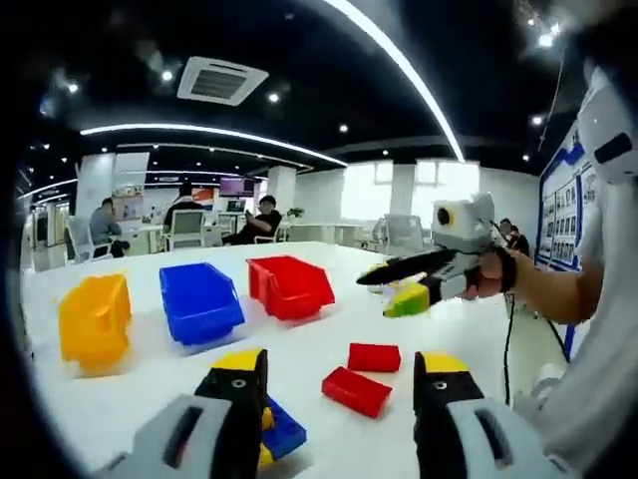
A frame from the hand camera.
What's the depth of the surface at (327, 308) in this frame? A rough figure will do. Approx. 41 cm
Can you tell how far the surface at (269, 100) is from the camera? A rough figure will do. Approx. 242 cm
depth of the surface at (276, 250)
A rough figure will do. Approx. 97 cm
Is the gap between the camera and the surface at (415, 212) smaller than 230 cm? Nope
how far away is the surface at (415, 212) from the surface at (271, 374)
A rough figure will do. Approx. 496 cm
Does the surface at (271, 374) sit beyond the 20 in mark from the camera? Nope
